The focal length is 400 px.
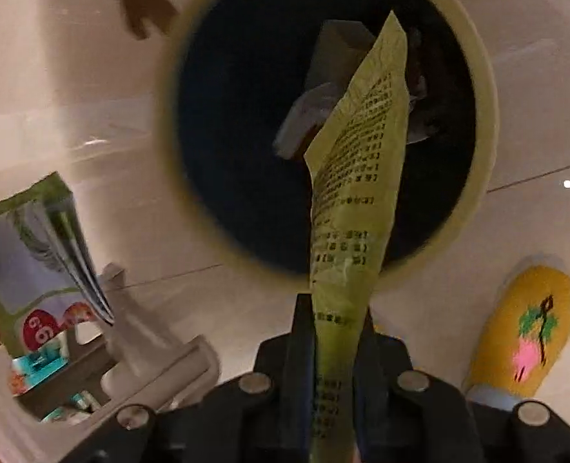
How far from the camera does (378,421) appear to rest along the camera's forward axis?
7.1 cm

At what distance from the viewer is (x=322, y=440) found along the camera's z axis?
0.090 metres

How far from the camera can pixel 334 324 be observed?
9.9 cm

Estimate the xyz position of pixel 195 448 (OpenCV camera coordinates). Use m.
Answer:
(-0.017, 0.039, 0.062)

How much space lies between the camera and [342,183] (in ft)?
0.376

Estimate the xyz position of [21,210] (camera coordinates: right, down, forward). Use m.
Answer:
(-0.094, -0.005, 0.118)

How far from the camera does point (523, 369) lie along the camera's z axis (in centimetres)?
37.3

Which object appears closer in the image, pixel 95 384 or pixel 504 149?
pixel 504 149

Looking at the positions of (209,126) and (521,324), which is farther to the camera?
(521,324)

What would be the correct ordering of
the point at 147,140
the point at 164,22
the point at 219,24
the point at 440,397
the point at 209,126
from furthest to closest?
the point at 147,140, the point at 164,22, the point at 209,126, the point at 219,24, the point at 440,397

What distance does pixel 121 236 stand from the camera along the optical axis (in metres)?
0.746

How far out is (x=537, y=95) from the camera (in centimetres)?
33.2

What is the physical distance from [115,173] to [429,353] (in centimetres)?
62.1

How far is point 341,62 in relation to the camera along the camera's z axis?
0.337 metres

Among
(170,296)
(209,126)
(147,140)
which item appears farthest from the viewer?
(170,296)

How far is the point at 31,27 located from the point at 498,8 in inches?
38.92

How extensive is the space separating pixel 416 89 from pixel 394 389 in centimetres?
31.9

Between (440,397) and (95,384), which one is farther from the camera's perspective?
(95,384)

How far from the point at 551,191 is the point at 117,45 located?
2.310ft

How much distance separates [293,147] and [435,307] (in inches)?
10.85

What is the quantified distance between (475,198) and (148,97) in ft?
1.849

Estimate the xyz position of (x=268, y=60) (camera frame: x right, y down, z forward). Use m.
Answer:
(-0.018, -0.156, 0.339)

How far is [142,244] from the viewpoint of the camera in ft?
2.354
